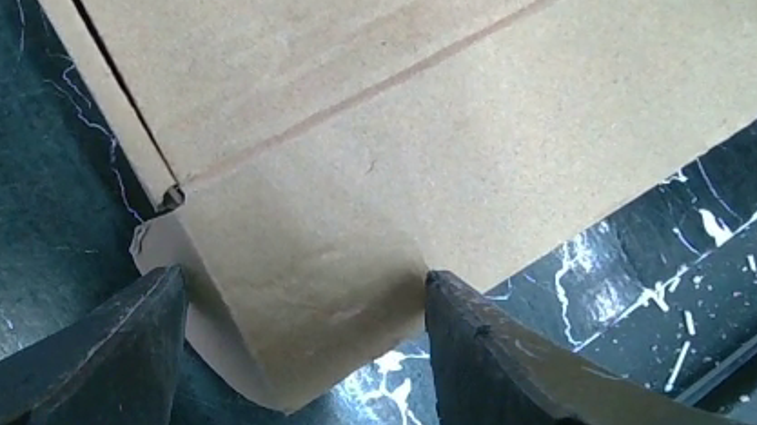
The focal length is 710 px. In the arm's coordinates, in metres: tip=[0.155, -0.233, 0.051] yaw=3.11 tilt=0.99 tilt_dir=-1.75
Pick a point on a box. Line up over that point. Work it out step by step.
Box: at (394, 15)
Going straight down, the gripper lands at: (302, 287)
Offset right in the picture ≈ 0.016 m
Offset up in the picture ≈ 0.057 m
Picture right, in the arm's axes = (cos(yaw), sin(yaw)) = (cos(3.11), sin(3.11)) = (-1.000, 0.032)
Picture up, in the arm's axes = (-sin(yaw), cos(yaw)) = (-0.032, -1.000)
Move = offset right × picture right + offset up × picture up = 0.016 × (-1.000, 0.032) + 0.057 × (-0.032, -1.000) = (-0.018, -0.056) m
Target = tip + move = (0.155, -0.233) + (-0.018, -0.056) = (0.137, -0.289) m
Distance to move = √((-0.018)² + (-0.056)²) = 0.059 m
Already lined up (within 0.02 m)? 0.059 ≥ 0.02, so no
